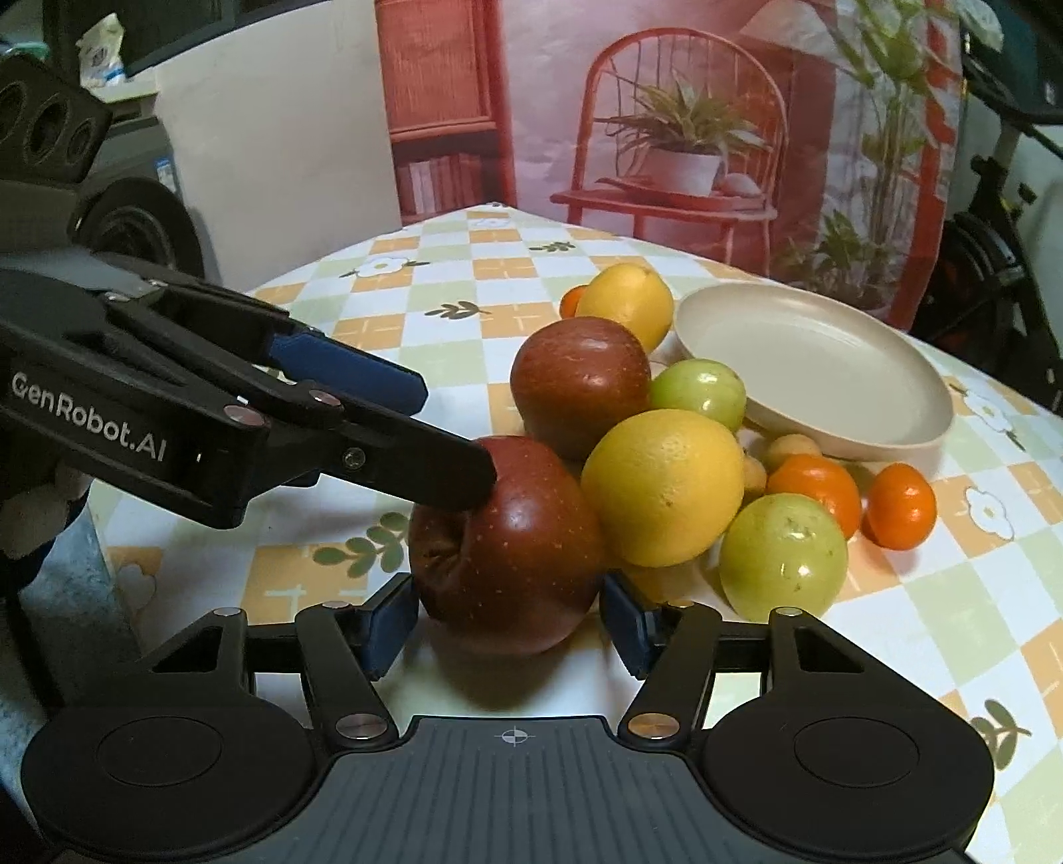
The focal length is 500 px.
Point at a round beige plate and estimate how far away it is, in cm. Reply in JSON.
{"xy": [828, 373], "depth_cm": 27.4}
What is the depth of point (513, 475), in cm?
12.4
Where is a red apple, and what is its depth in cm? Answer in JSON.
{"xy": [511, 571], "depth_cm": 11.5}
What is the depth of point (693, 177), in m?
0.768
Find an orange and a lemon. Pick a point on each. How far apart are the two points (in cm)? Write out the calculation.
Orange: at (817, 478), depth ≈ 16.7 cm
Lemon: at (662, 484), depth ≈ 15.3 cm
Gap in the image plane ≈ 7.1 cm
Depth gap = 16.7 - 15.3 = 1.4 cm
Total distance = √(gap in the image plane² + depth gap²) = √(7.1² + 1.4²) = 7.2 cm
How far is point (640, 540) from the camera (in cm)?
15.6
